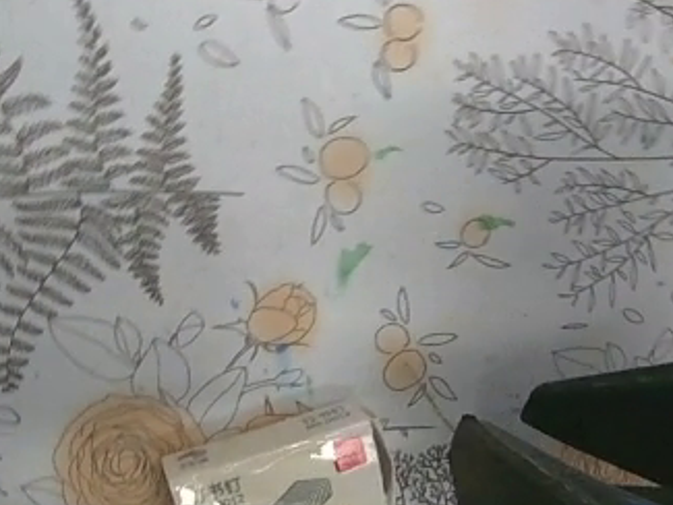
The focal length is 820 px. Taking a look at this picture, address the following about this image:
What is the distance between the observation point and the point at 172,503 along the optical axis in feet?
0.700

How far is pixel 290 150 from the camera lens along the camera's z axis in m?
0.211

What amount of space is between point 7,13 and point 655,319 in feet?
0.645

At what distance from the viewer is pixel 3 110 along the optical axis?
188 millimetres

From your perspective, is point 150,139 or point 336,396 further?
point 336,396

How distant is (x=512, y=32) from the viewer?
0.225 meters

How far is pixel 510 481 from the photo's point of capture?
120 mm

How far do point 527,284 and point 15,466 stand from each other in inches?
5.85

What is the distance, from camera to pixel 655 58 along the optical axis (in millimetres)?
239

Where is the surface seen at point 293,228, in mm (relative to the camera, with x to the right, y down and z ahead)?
(-12, -6, 214)

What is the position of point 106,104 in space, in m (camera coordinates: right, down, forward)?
(-0.056, -0.036, 0.196)

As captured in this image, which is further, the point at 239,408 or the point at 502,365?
the point at 502,365

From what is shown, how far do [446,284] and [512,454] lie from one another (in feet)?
0.359

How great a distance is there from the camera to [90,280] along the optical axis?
0.654 ft

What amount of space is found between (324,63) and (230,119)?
27 mm

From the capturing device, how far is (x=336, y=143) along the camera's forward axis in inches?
8.45

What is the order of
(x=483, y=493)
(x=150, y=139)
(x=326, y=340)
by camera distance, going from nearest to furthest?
(x=483, y=493) → (x=150, y=139) → (x=326, y=340)

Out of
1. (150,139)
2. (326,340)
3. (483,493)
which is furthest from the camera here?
(326,340)

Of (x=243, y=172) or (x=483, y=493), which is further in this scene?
(x=243, y=172)

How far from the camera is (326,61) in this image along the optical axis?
0.692ft

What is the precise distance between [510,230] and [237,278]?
3.04 inches

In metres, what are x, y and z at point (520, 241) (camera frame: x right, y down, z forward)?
(0.050, -0.003, 0.234)

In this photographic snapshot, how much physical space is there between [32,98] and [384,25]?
0.293 feet
